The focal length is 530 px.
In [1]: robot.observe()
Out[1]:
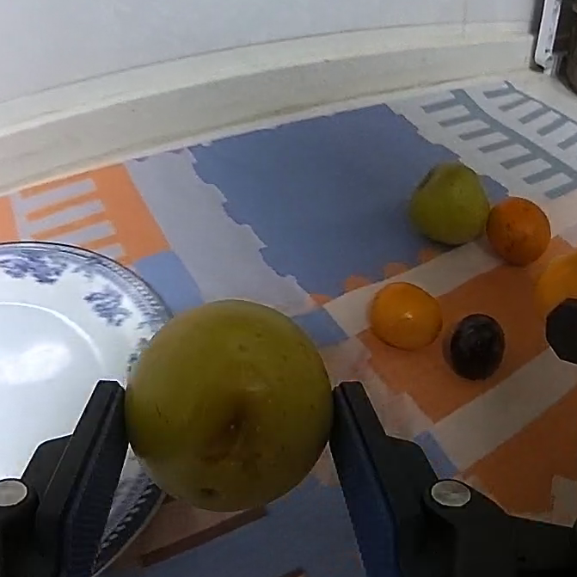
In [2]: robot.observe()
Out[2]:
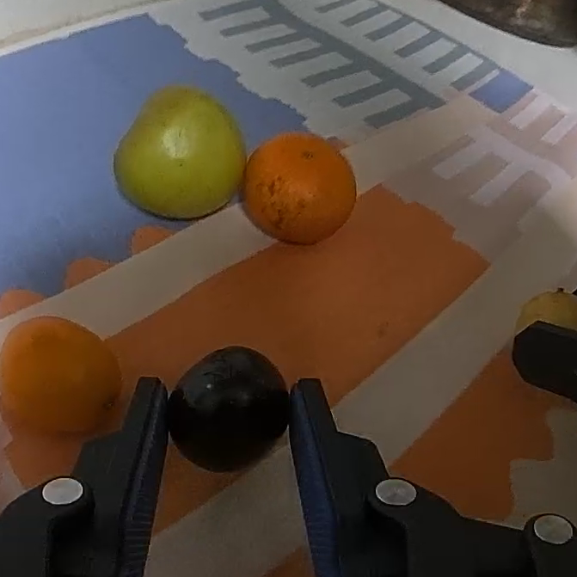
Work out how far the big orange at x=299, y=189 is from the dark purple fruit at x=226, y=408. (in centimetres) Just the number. 9
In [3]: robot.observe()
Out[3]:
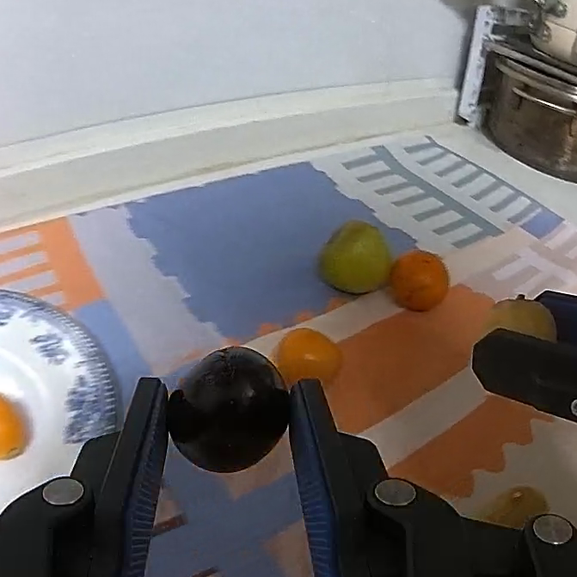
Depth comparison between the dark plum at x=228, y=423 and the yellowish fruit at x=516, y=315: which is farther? yellowish fruit
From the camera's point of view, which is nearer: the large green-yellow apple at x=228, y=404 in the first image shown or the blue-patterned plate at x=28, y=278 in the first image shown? large green-yellow apple
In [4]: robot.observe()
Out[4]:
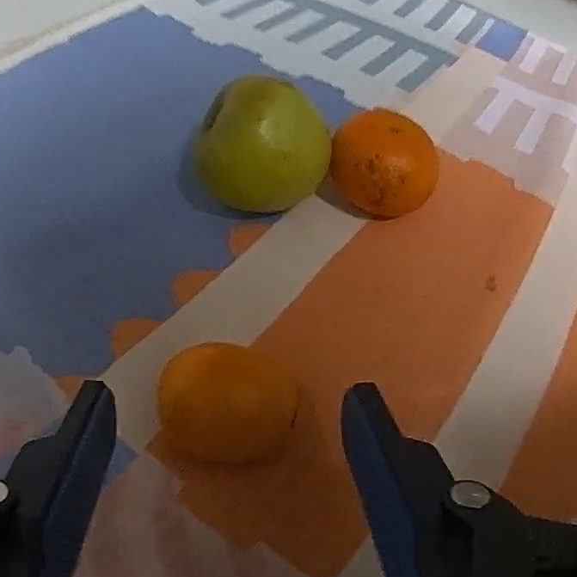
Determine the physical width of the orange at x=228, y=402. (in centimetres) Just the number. 4
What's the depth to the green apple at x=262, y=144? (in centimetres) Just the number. 16
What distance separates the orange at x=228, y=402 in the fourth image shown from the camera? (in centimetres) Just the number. 12
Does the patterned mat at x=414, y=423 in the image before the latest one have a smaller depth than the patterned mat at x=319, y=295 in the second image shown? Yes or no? no
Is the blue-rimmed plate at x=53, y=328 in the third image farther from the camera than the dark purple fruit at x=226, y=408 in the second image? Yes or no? yes
